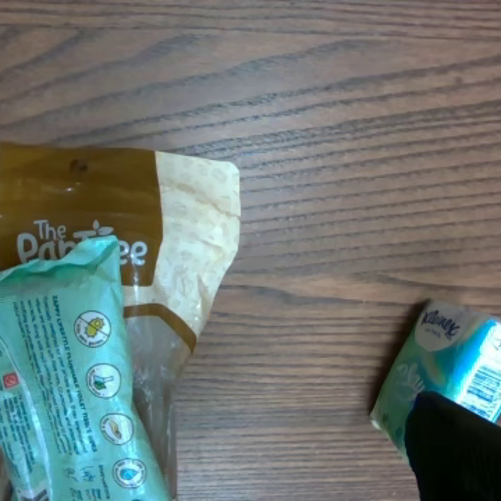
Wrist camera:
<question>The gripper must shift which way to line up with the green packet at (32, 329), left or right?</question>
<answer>left</answer>
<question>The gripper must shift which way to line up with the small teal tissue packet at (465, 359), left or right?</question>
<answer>right</answer>
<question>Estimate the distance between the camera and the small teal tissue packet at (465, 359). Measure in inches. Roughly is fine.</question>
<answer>8</answer>
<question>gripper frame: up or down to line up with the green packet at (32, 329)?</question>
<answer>down</answer>
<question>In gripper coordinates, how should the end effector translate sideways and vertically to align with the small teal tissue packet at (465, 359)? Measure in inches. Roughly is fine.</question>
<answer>5 to the right, 2 down</answer>
